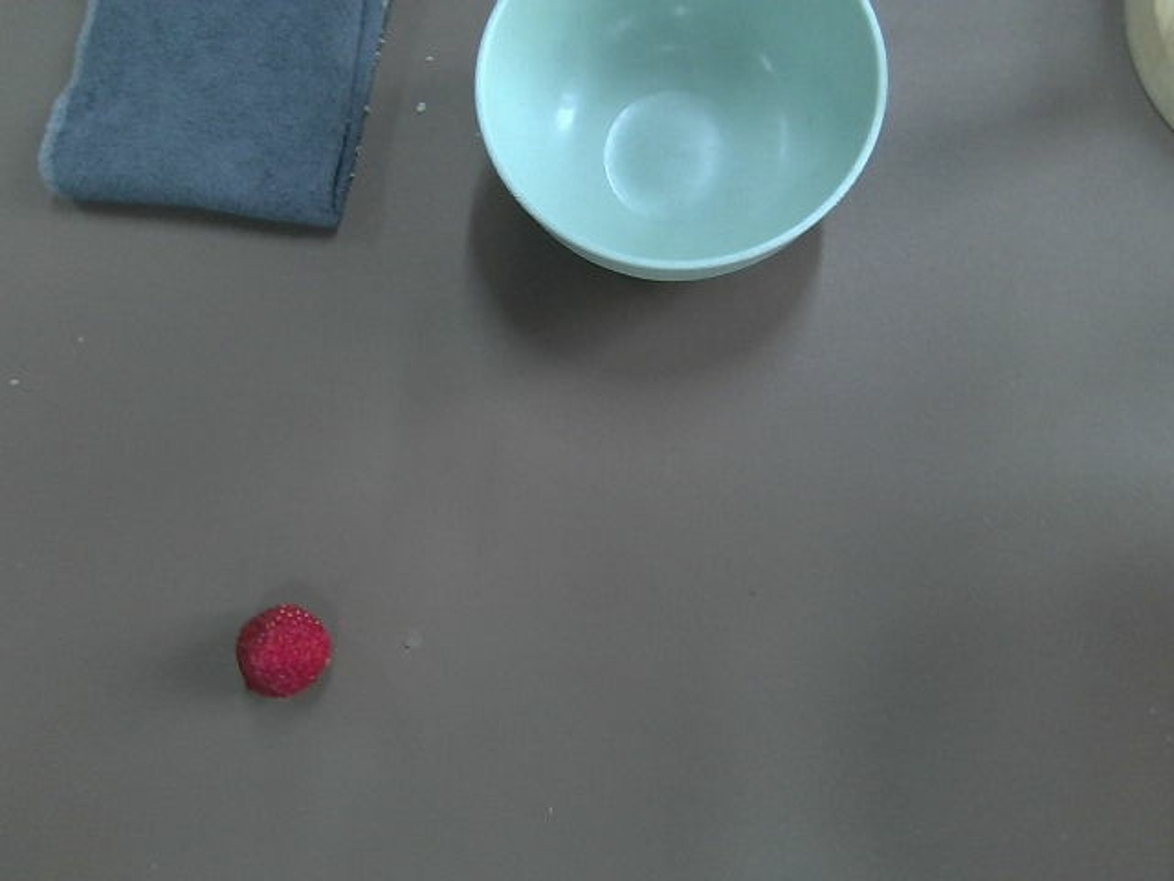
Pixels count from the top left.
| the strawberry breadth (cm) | 3.1 |
